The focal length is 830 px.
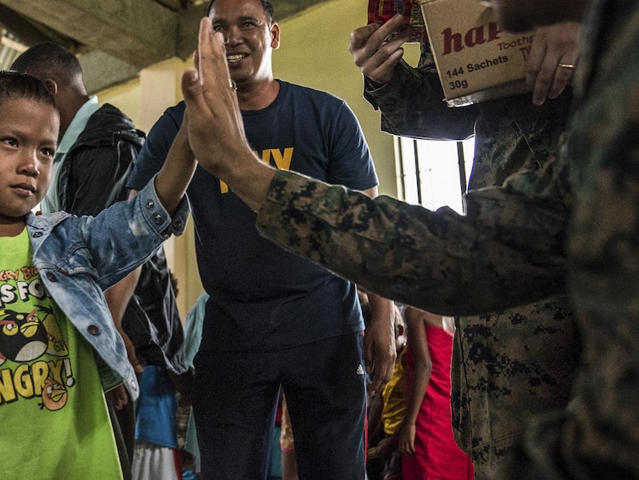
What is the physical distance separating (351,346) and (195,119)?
107 centimetres

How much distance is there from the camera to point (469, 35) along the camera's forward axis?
1441mm

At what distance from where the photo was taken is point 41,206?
2.81 m

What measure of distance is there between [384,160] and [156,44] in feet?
7.39

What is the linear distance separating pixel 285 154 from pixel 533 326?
103 cm

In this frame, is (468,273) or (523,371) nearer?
(468,273)

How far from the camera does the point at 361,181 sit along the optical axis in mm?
2299

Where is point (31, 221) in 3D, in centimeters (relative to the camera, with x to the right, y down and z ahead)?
(-61, -4, 172)

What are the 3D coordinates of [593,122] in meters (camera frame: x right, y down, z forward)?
(0.17, -0.07, 0.51)

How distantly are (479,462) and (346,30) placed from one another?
496 centimetres

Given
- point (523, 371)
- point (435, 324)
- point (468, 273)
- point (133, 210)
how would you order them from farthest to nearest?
point (435, 324) → point (133, 210) → point (523, 371) → point (468, 273)

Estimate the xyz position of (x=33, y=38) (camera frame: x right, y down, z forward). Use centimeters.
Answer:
(-264, -186, 753)

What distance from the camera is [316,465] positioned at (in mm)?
2045

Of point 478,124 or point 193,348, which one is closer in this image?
point 478,124

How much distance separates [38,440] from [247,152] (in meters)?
0.79

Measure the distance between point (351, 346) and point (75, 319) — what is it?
749mm

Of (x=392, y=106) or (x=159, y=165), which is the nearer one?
(x=392, y=106)

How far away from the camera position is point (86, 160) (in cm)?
262

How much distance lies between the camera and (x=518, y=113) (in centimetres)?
149

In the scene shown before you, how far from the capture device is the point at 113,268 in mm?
1699

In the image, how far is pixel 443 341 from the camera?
3636mm

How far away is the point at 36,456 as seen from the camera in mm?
1542

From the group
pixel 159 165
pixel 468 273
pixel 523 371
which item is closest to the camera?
pixel 468 273
